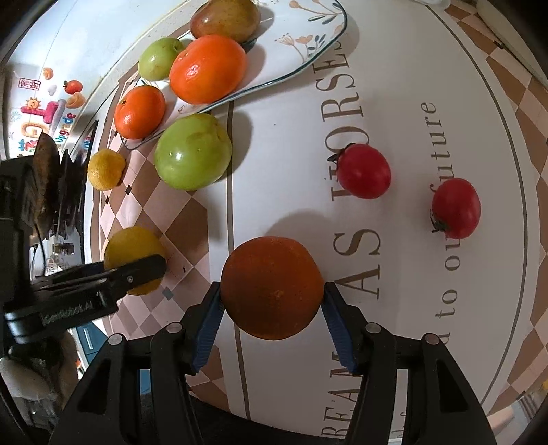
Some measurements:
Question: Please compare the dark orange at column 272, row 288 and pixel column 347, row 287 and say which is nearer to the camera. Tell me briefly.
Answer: Pretty sure it's the dark orange at column 272, row 288.

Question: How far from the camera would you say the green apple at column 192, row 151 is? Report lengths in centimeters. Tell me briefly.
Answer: That's 11.5 centimeters.

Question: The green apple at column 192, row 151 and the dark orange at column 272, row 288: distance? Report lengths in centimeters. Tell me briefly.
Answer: Just about 9.1 centimeters.

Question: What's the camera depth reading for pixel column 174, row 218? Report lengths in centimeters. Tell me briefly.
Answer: 18.1 centimeters from the camera.

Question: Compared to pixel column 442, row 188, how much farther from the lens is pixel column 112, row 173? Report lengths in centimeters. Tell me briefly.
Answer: Roughly 12.6 centimeters.

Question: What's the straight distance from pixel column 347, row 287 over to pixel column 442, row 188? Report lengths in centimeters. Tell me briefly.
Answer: Around 8.1 centimeters, point to point.

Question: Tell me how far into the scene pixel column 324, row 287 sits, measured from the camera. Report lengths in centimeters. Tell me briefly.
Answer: 11.0 centimeters.

